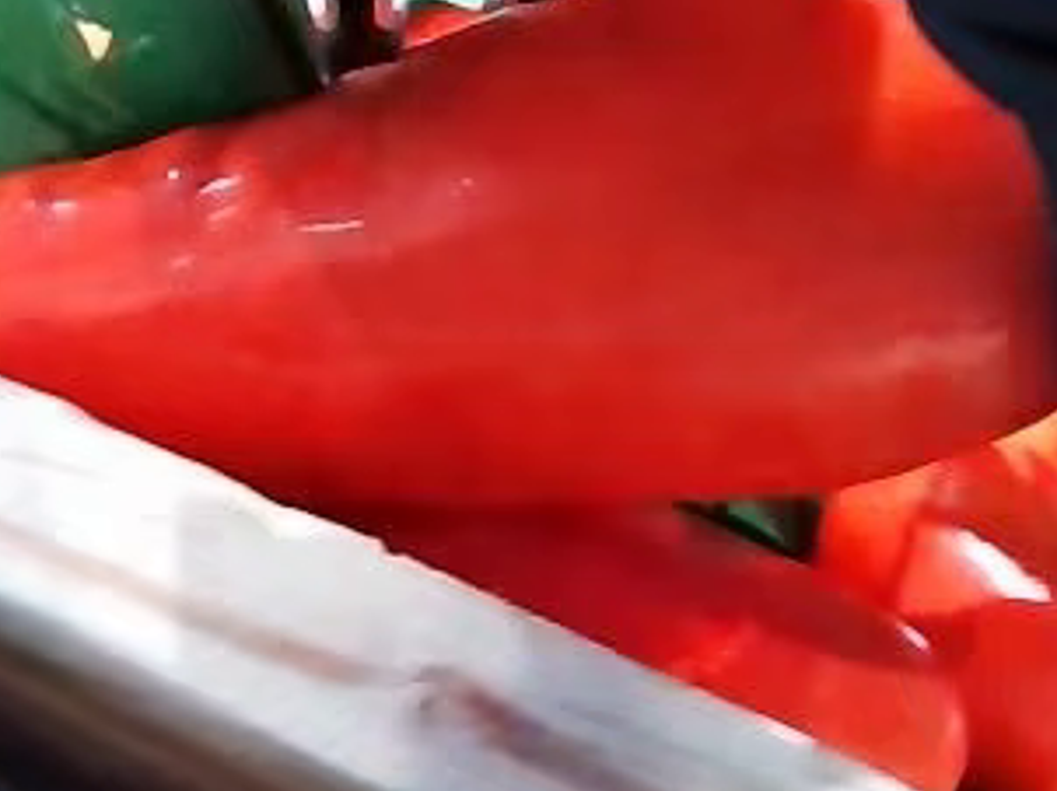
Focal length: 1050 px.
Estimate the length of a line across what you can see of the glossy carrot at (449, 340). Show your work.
Physical span ≈ 5.3 cm
Endpoints: (360, 75), (505, 506)
Apparent span = √((505 - 360)² + (506 - 75)²) = 455 px
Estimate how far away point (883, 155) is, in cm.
10.2
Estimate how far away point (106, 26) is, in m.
0.13
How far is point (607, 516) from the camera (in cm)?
12.1
